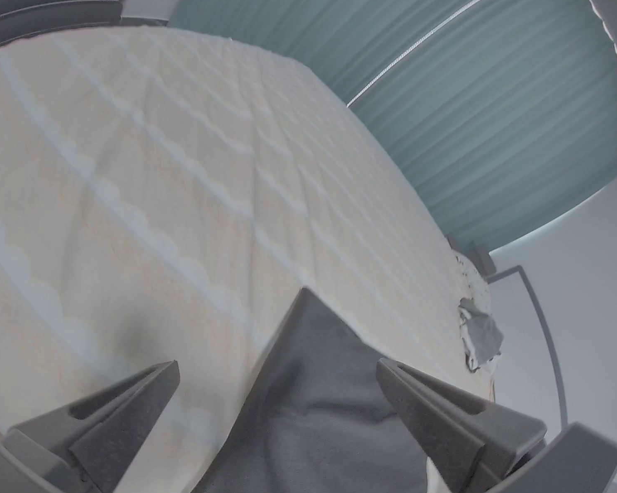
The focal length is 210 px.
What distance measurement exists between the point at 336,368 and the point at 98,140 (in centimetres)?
27.4

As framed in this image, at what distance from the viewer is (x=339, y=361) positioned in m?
0.179

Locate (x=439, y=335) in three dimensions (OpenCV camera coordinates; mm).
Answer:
(330, 211, 471)

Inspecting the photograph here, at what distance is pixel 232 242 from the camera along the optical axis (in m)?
0.167

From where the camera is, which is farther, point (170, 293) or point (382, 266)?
point (382, 266)

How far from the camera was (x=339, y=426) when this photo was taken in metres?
0.144

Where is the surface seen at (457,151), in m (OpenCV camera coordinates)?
(1.071, -0.672, 1.330)

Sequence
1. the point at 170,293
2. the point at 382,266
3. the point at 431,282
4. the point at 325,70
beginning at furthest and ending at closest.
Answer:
the point at 325,70, the point at 431,282, the point at 382,266, the point at 170,293

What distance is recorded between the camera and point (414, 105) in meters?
1.238

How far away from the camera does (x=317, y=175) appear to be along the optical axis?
338 millimetres

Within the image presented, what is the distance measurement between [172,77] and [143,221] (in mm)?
228

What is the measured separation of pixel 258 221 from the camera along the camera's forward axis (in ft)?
0.653

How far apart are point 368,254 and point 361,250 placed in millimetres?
20

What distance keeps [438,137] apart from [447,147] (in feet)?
0.318

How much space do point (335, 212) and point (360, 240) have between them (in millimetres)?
62

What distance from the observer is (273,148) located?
28.0 cm

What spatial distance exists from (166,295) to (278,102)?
42.8 cm

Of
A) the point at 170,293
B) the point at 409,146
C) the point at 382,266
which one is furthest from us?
the point at 409,146

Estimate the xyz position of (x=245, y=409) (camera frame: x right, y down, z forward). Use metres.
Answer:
(-0.037, 0.103, 0.110)

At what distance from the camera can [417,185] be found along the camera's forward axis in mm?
1576

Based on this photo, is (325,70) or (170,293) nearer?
(170,293)

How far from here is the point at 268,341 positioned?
151 millimetres

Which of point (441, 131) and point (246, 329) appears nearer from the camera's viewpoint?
point (246, 329)
